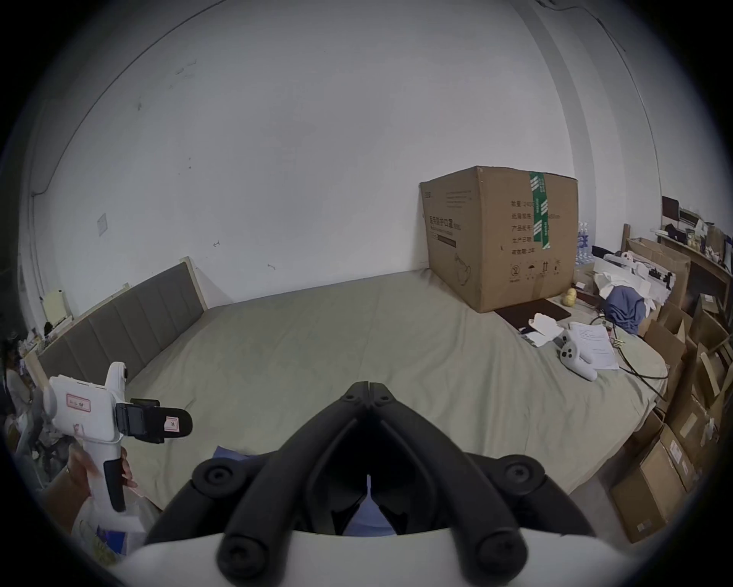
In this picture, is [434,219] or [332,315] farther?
[434,219]

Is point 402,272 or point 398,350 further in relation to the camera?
point 402,272

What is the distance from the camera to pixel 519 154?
1003mm

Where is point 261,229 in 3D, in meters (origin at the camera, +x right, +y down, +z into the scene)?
(-0.600, -0.368, 1.120)

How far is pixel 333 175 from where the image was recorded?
1.045 m

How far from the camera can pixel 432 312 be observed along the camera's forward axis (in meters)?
0.761

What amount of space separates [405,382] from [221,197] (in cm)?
133.6

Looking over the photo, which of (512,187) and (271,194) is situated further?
(271,194)

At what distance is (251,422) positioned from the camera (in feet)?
1.327

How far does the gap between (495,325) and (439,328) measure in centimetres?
18.4

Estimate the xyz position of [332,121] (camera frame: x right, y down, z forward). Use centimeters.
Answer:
(-18.1, -92.5, 91.8)

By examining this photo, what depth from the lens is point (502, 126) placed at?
923mm

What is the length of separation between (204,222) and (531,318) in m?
1.711

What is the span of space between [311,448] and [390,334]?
0.627 metres

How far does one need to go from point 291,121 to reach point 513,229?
119.0 cm

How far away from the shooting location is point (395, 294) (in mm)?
961

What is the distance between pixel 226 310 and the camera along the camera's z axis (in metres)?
1.128

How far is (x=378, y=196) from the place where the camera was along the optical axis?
1.104m

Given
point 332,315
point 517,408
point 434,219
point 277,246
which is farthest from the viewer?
point 277,246

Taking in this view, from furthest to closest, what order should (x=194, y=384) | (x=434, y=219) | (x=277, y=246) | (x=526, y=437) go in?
1. (x=277, y=246)
2. (x=434, y=219)
3. (x=194, y=384)
4. (x=526, y=437)

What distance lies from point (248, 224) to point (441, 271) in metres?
1.100

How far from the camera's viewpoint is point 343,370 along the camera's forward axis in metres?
0.548

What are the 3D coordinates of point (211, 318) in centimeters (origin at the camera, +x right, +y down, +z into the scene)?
(-89.5, 14.2, 104.9)
